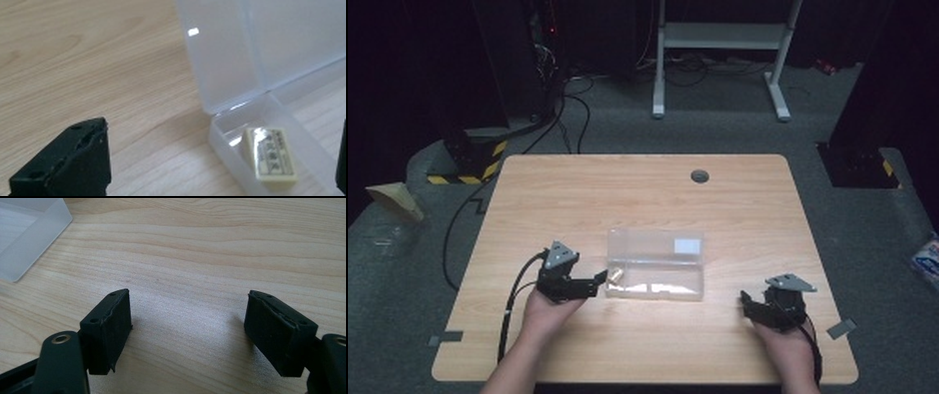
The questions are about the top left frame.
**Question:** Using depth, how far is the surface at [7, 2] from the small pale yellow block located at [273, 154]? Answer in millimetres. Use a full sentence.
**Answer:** The real-world distance between the surface at [7, 2] and the small pale yellow block located at [273, 154] is approximately 227 mm.

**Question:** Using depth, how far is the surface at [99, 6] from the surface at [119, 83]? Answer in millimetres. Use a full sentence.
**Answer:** The real-world distance between the surface at [99, 6] and the surface at [119, 83] is approximately 86 mm.

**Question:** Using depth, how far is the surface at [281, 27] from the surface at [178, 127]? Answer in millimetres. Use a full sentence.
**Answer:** The real-world distance between the surface at [281, 27] and the surface at [178, 127] is approximately 84 mm.

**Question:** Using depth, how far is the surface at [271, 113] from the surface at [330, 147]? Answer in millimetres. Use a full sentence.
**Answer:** The real-world distance between the surface at [271, 113] and the surface at [330, 147] is approximately 41 mm.

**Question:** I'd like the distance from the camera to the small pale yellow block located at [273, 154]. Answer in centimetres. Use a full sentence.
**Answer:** From the viewpoint of this photo, the small pale yellow block located at [273, 154] is 15.5 cm away.

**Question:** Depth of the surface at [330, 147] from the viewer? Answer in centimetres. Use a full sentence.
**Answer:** Seen from the camera, the surface at [330, 147] lies at a depth of 17.3 cm.

